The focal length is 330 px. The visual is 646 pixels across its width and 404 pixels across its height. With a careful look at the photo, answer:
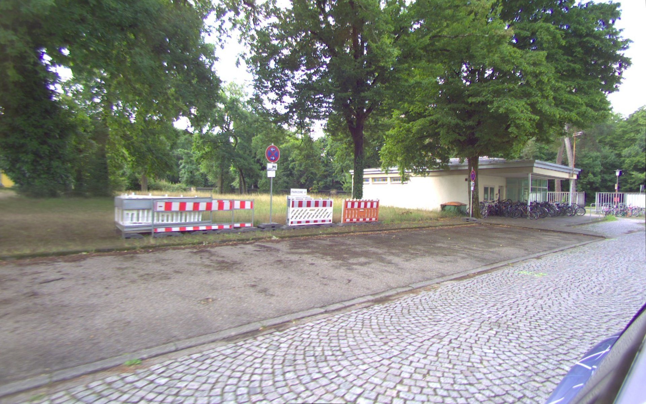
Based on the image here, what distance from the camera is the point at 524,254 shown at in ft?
31.0

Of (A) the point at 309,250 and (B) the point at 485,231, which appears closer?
(A) the point at 309,250

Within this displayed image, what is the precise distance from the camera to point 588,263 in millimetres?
8345

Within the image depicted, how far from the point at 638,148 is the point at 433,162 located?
60391 mm

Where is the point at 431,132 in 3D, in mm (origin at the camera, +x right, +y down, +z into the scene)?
(7516, -4241, 22295)

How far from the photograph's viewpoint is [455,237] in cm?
1222

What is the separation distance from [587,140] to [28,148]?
56.7 meters

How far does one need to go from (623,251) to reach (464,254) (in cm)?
570

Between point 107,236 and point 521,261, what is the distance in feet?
35.8

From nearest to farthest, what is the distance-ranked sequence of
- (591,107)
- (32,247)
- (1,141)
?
(32,247) < (1,141) < (591,107)

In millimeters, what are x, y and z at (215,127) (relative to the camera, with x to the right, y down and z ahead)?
(-18394, -12127, 59480)

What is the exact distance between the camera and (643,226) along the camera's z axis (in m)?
20.6

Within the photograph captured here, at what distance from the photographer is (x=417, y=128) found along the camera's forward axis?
65.1ft

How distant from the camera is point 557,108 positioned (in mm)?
14617

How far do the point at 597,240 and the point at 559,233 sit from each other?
5.25ft

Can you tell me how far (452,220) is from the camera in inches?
749

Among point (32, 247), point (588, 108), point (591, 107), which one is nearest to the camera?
point (32, 247)

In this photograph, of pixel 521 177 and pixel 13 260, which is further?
pixel 521 177

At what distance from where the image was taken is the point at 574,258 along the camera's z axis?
909cm

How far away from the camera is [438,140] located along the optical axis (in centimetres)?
2111

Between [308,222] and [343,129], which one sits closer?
[308,222]

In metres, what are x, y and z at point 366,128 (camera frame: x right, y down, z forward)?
(2.33, -3.25, 16.24)

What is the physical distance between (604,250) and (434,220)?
8454 mm
